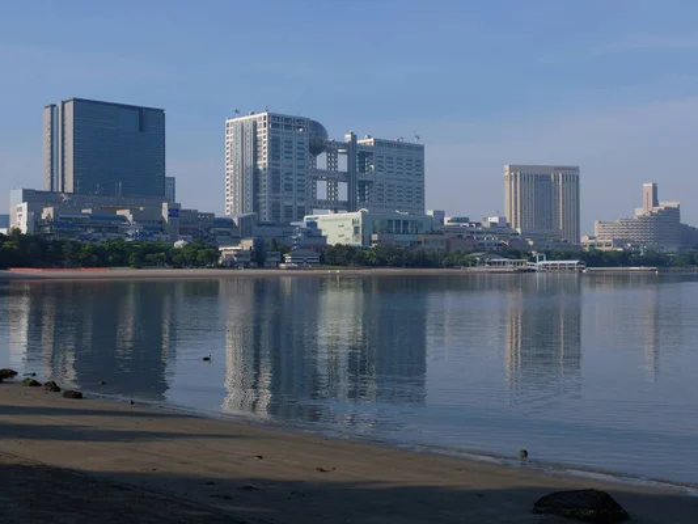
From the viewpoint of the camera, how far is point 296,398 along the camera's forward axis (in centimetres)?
2075

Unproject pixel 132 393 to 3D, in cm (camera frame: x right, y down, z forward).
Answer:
(-533, 325, 2111)

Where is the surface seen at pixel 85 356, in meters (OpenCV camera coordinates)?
(-8.93, 3.23, 29.04)

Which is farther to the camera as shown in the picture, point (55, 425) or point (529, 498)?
point (55, 425)

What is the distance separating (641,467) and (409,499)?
17.3 feet

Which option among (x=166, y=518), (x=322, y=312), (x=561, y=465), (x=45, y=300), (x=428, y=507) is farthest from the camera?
(x=45, y=300)

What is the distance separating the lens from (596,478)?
12.8 m

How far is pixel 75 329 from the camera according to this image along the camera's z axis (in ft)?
130

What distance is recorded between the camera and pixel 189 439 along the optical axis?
14.1 meters

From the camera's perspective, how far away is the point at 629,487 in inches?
473

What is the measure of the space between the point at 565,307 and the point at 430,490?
169ft

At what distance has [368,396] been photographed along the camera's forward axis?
69.7 feet

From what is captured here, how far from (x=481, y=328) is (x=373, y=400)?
73.6 ft

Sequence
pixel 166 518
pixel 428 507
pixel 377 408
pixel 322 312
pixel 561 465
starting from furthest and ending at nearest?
pixel 322 312 → pixel 377 408 → pixel 561 465 → pixel 428 507 → pixel 166 518

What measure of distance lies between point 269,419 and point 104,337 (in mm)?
20227

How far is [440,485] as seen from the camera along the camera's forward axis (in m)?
11.4

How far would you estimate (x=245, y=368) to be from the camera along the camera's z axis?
2650 cm

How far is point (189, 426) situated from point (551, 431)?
7096 mm

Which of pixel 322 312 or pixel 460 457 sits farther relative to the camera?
pixel 322 312

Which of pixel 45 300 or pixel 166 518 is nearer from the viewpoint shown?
pixel 166 518

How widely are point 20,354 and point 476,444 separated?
64.9ft

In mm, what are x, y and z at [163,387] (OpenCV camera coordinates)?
(-4885, 3288, 22472)

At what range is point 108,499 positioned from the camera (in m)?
9.17
